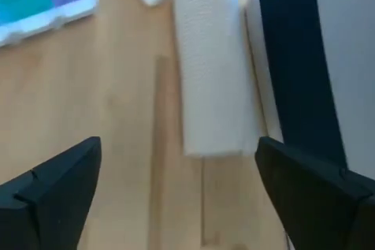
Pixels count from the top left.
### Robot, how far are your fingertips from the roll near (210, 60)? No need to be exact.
4 inches.

